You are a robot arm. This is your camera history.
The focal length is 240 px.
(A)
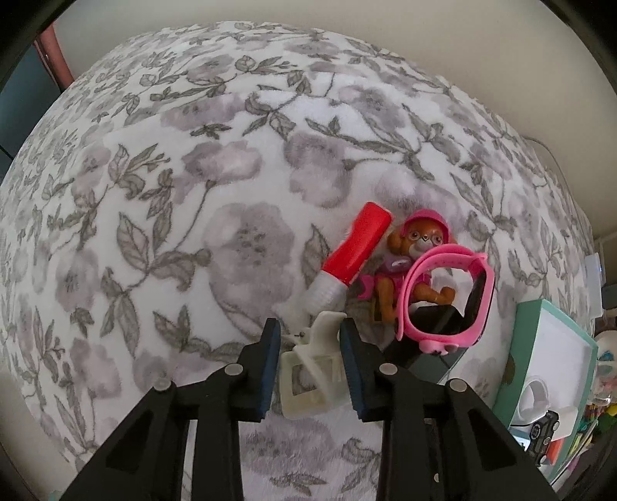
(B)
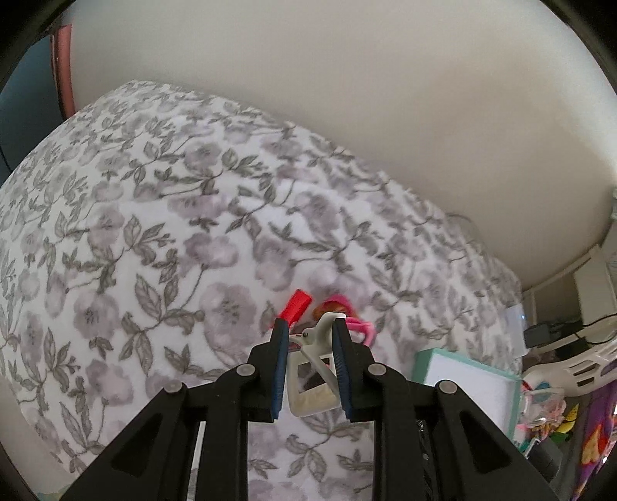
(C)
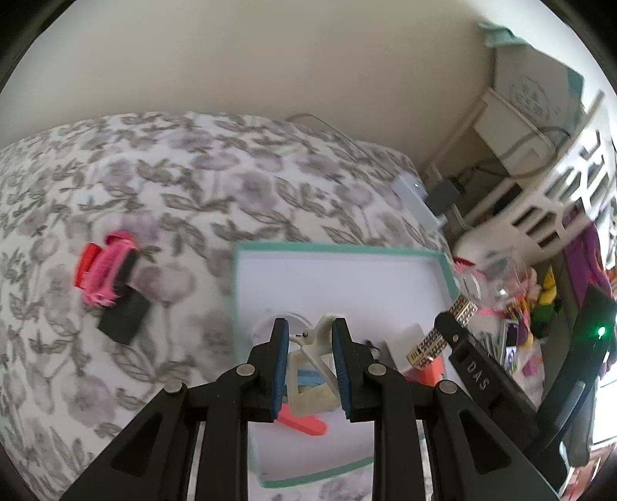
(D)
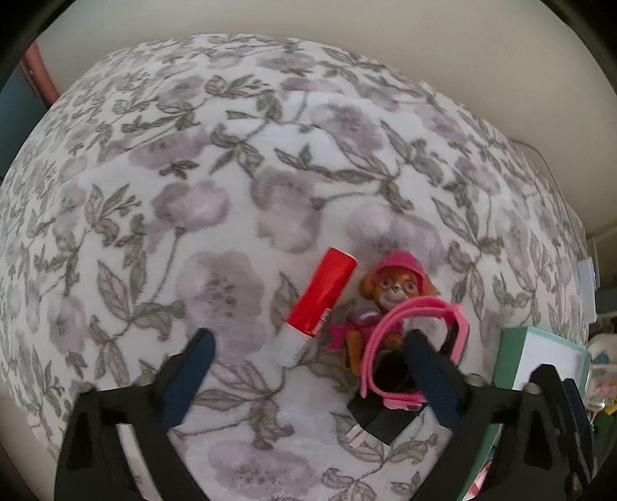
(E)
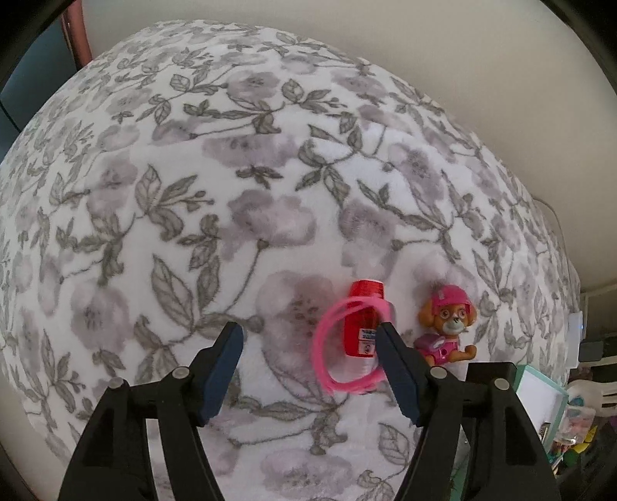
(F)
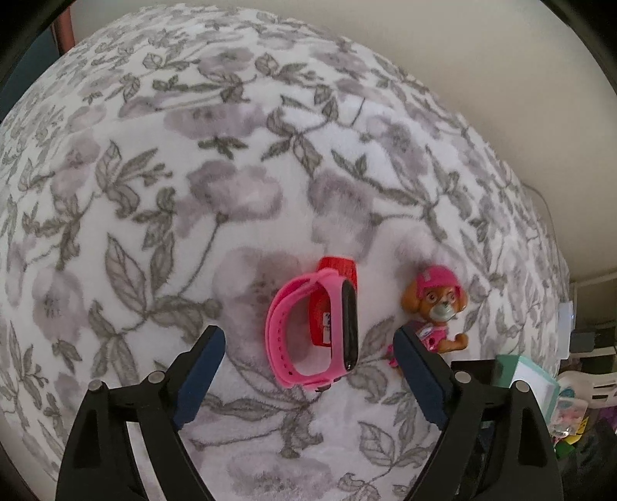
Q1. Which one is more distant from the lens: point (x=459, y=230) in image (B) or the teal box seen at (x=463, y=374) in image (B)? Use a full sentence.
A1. Of point (x=459, y=230) in image (B) and the teal box seen at (x=463, y=374) in image (B), the one farther from the camera is point (x=459, y=230) in image (B).

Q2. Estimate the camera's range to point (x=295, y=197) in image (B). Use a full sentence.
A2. The image puts point (x=295, y=197) in image (B) at a depth of 32.3 centimetres.

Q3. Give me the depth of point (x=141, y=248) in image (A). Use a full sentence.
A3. The range from the camera to point (x=141, y=248) in image (A) is 13.9 centimetres.

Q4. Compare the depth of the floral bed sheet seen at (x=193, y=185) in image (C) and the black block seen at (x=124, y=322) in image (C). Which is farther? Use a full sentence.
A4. Seen from the camera, of the floral bed sheet seen at (x=193, y=185) in image (C) and the black block seen at (x=124, y=322) in image (C) the further one is the floral bed sheet.

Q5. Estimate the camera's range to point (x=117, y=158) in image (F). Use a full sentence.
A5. The range from the camera to point (x=117, y=158) in image (F) is 12.4 centimetres.

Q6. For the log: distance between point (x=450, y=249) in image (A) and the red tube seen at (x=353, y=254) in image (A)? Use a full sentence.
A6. The distance from point (x=450, y=249) in image (A) to the red tube seen at (x=353, y=254) in image (A) is 5.4 centimetres.

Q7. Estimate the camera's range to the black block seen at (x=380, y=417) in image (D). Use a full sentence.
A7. The camera sees the black block seen at (x=380, y=417) in image (D) at a depth of 10.1 centimetres.

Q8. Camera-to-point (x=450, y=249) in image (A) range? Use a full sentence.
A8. Point (x=450, y=249) in image (A) sits 10.9 centimetres from the camera.

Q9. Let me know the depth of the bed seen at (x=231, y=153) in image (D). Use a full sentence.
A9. In camera coordinates, the bed seen at (x=231, y=153) in image (D) has a depth of 16.8 centimetres.

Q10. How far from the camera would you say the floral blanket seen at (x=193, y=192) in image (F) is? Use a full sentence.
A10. By my estimate, the floral blanket seen at (x=193, y=192) in image (F) is 13.7 centimetres from the camera.

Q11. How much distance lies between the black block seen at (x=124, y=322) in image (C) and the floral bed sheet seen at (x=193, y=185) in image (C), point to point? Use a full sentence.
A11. The distance separating the black block seen at (x=124, y=322) in image (C) and the floral bed sheet seen at (x=193, y=185) in image (C) is roughly 19.0 centimetres.

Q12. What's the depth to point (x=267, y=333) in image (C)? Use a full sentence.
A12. Point (x=267, y=333) in image (C) has a depth from the camera of 21.5 centimetres.

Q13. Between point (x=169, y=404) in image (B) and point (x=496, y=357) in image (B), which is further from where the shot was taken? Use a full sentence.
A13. Of point (x=496, y=357) in image (B) and point (x=169, y=404) in image (B), the one sitting further away is point (x=496, y=357) in image (B).

